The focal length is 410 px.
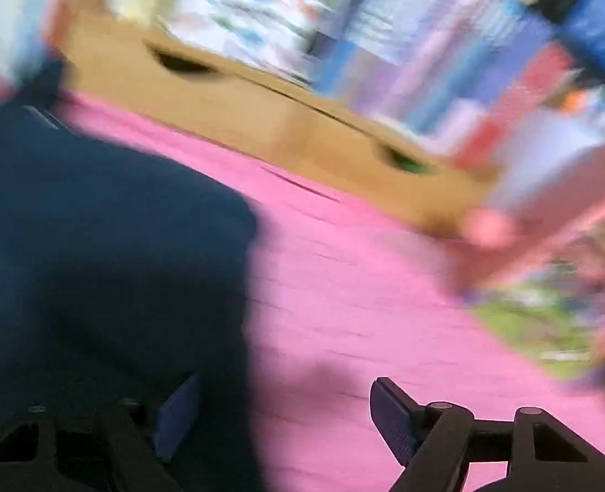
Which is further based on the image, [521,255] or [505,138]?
[505,138]

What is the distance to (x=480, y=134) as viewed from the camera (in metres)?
0.440

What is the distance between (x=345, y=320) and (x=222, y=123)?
218 mm

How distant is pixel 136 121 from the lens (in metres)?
0.338

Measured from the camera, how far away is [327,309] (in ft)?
0.799

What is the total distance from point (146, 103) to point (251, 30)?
0.370 feet

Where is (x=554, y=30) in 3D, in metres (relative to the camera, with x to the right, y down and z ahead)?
(0.297, -0.263, 0.378)

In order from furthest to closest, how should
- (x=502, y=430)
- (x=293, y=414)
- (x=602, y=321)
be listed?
(x=602, y=321), (x=293, y=414), (x=502, y=430)

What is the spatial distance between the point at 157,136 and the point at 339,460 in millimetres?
292

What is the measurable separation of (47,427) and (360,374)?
0.166 m

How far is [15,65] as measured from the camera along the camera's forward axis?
327mm

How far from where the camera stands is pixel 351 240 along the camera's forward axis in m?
0.337

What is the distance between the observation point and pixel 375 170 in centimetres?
40.1

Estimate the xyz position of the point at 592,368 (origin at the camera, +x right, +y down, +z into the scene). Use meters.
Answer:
(0.273, 0.106, 0.307)

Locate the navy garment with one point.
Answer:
[31, 251]

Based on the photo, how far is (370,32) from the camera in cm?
36.1

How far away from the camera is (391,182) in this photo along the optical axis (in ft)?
1.342

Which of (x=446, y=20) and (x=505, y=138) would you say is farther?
(x=505, y=138)
